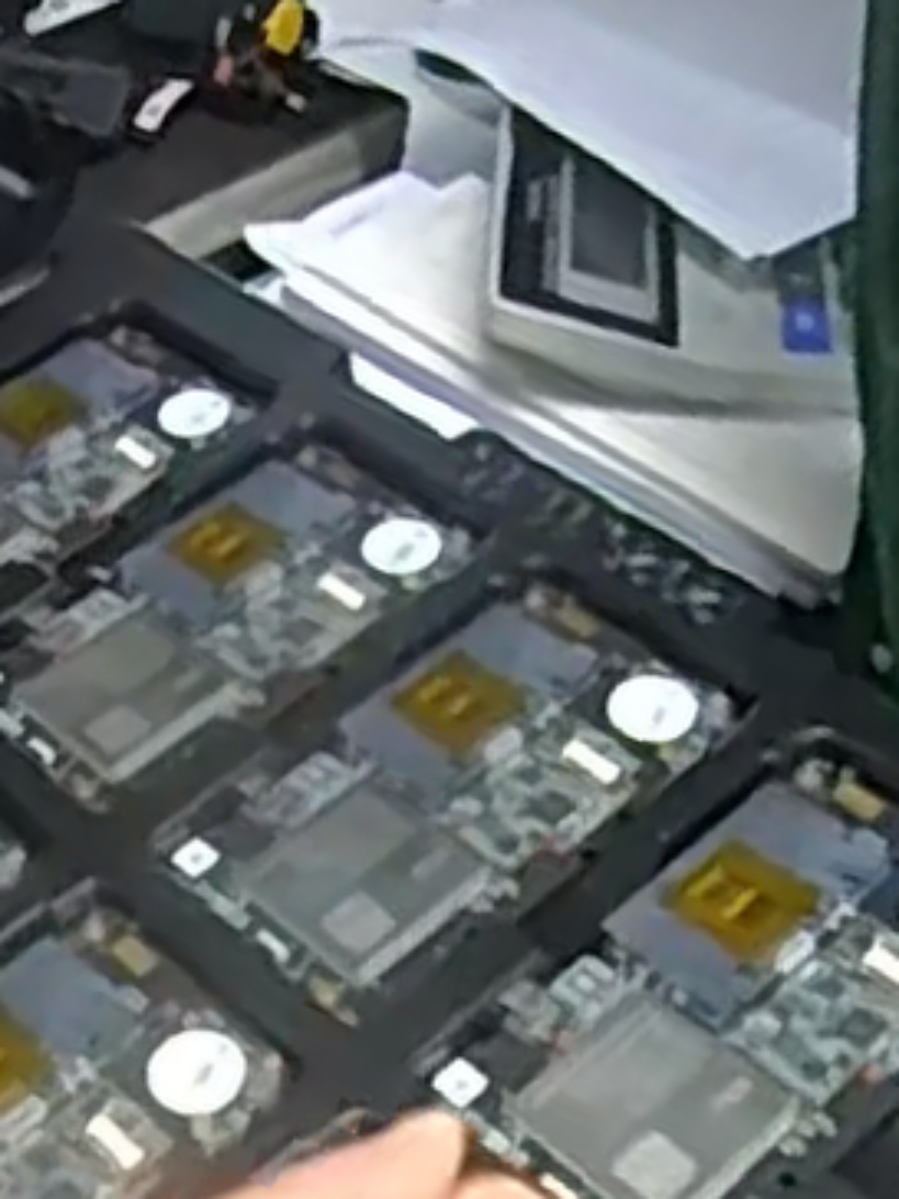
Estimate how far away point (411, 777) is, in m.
0.471
